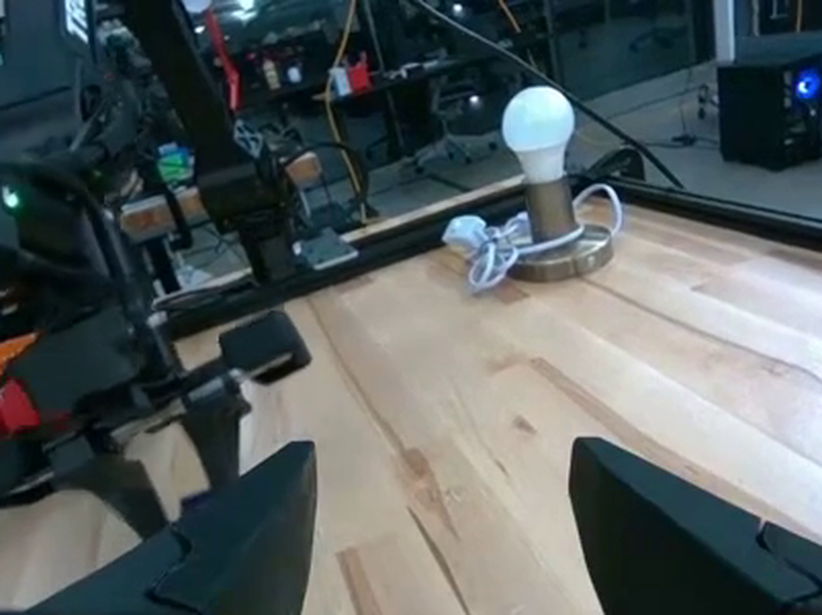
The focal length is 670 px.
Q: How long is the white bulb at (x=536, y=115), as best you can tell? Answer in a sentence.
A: The true length of the white bulb at (x=536, y=115), not its pixel size, is 3.2 inches.
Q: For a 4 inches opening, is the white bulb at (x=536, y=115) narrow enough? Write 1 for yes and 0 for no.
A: 1
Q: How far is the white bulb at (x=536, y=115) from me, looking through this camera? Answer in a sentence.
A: From the viewpoint of this photo, the white bulb at (x=536, y=115) is 22.6 inches away.
